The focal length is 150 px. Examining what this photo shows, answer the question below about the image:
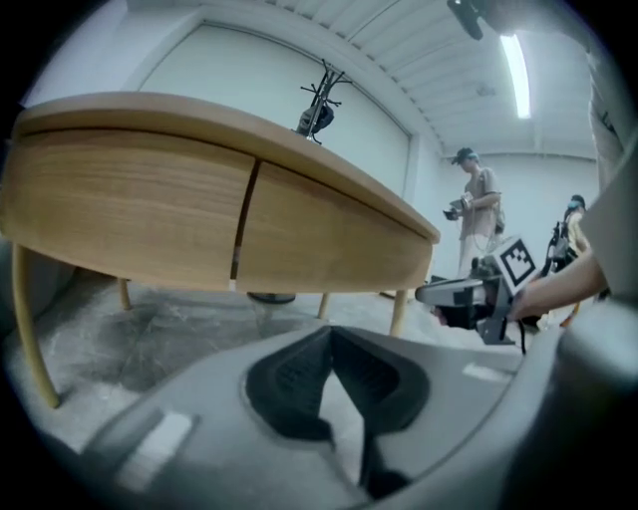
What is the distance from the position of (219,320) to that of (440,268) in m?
3.093

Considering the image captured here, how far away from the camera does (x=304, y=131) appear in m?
0.832

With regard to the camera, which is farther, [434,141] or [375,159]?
[434,141]

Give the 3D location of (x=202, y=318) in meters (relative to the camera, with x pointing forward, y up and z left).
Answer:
(0.414, -0.232, 0.429)

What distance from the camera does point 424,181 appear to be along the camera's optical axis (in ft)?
6.859

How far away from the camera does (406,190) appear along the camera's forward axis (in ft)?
6.873

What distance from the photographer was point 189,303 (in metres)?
0.448

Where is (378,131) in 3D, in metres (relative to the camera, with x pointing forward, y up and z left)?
(1.694, 1.656, -0.719)

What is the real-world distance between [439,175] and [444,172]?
16.9 cm

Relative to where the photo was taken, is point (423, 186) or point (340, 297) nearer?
point (340, 297)

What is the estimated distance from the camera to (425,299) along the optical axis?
194 millimetres

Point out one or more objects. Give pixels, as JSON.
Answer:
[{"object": "drawer", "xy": [329, 240]}]

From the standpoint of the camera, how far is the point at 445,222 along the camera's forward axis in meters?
2.355

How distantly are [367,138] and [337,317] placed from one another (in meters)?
2.041

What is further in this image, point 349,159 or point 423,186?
point 423,186

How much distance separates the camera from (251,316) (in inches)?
21.30

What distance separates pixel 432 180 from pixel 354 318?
2834 mm

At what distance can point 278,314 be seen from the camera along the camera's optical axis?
0.623 m
